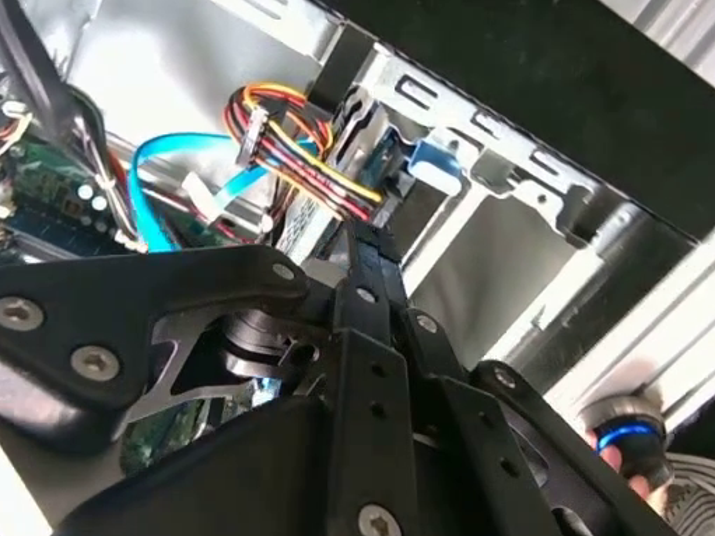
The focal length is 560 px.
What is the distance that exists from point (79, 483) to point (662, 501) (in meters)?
0.510

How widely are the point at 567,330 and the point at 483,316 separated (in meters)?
0.074

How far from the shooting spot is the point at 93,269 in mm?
84

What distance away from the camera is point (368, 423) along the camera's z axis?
78mm

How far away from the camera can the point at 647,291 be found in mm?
187

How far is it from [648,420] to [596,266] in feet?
1.050

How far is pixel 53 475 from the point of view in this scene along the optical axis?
0.207 ft

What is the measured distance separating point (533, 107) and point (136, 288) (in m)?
0.117

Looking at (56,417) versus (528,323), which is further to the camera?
(528,323)

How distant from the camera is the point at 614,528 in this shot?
9.2 centimetres

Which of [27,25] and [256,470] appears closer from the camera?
[256,470]

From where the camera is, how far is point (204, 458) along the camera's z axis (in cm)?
6.8

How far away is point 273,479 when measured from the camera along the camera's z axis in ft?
0.230

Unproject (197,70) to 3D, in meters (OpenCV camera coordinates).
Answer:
(-0.089, -0.110, 0.308)

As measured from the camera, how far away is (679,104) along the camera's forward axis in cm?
15.8

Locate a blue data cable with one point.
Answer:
(142, 205)

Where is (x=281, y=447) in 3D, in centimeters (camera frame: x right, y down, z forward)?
(-1.0, 2.5, 7.6)

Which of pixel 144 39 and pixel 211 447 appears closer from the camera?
pixel 211 447
